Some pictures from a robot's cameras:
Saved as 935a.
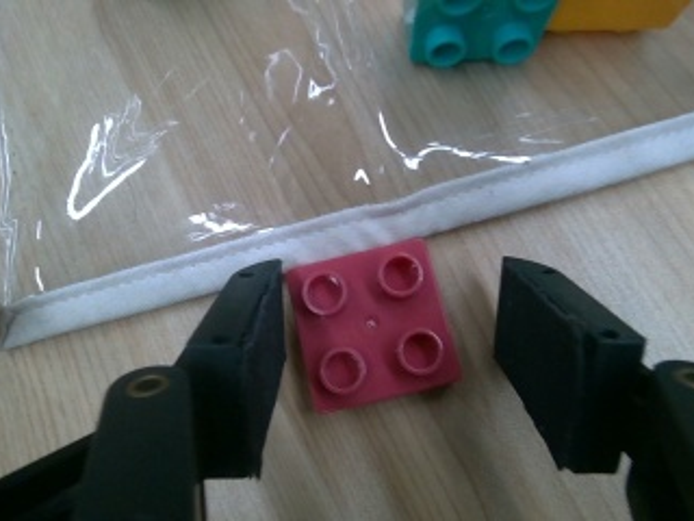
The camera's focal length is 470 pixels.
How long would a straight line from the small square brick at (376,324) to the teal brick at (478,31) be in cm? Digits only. 7.1
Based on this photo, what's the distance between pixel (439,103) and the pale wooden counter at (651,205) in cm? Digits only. 5.7
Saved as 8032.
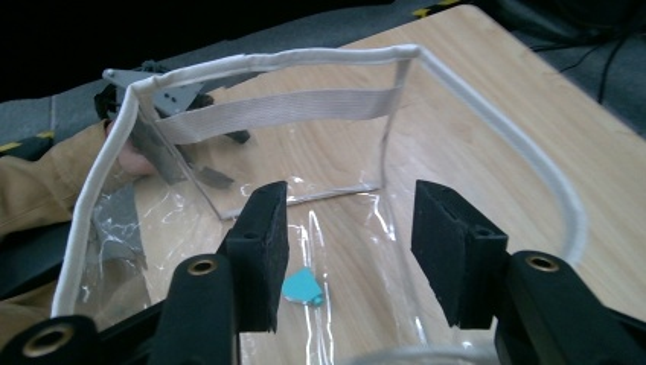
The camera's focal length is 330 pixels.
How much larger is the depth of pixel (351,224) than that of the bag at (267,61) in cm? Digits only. 15.6
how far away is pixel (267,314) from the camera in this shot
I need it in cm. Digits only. 7.5
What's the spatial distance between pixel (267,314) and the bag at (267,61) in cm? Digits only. 18.2
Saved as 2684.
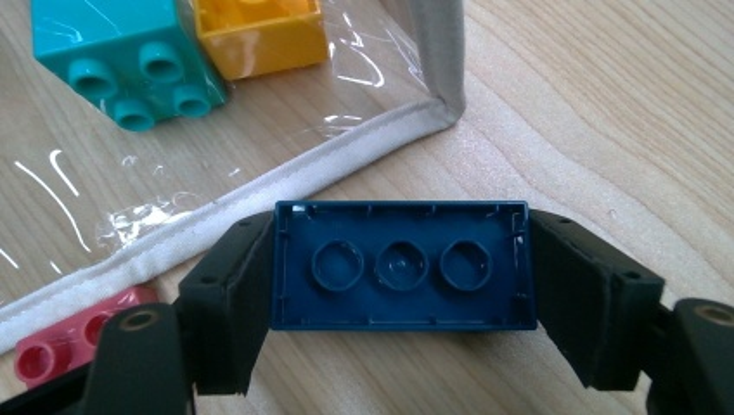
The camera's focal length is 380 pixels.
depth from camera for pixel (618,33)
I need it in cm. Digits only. 12.1
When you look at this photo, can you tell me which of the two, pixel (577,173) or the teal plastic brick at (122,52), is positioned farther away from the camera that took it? pixel (577,173)
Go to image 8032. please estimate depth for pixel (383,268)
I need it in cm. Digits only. 34.5
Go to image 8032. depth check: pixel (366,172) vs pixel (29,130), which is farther pixel (29,130)
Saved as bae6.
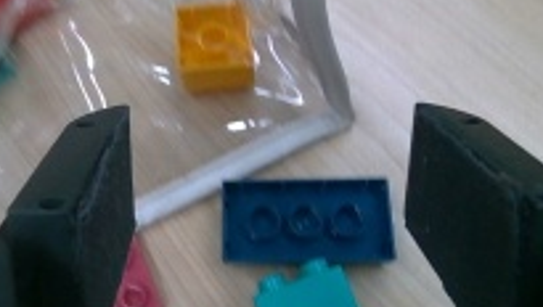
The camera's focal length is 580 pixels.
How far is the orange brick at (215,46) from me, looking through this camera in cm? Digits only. 23.3
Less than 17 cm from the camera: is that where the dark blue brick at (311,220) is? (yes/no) No.
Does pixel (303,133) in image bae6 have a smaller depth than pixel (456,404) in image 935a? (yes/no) No.
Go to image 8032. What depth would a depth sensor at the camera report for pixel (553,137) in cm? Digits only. 41.2
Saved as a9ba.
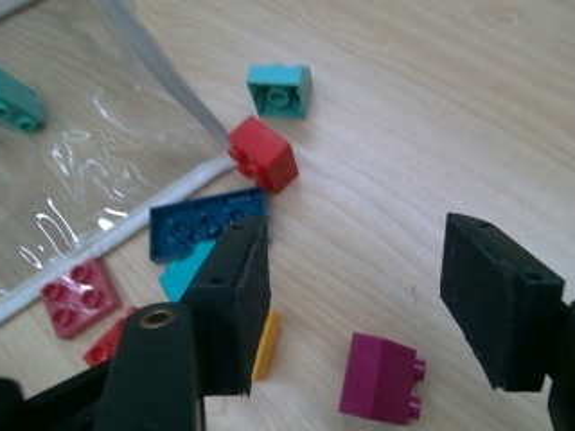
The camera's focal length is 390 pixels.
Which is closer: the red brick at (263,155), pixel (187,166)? red brick at (263,155)
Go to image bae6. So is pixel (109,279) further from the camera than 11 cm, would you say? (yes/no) No.
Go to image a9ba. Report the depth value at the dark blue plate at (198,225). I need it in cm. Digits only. 21.6
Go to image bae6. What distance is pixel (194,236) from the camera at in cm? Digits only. 23.1
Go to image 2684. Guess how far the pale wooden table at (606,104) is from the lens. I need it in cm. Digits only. 11.6
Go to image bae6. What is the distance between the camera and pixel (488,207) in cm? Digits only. 8.1
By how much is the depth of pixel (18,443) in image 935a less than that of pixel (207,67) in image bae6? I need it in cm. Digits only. 12.0
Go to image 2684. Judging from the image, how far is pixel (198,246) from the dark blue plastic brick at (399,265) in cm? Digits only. 5.4
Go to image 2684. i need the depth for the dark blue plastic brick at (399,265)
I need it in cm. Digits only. 9.6
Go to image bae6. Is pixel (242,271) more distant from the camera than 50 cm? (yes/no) No.
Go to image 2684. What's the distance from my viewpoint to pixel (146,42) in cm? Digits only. 8.5
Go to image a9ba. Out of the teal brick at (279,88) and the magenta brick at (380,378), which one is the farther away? teal brick
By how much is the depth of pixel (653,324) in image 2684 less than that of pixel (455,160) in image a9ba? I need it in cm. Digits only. 15.7
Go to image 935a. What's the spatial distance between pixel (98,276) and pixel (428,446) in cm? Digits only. 8.7
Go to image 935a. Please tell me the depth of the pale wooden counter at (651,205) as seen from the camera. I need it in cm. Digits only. 11.3
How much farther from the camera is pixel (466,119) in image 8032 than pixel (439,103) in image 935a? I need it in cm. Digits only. 31.8
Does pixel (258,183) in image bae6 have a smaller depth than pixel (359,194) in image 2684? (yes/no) No.
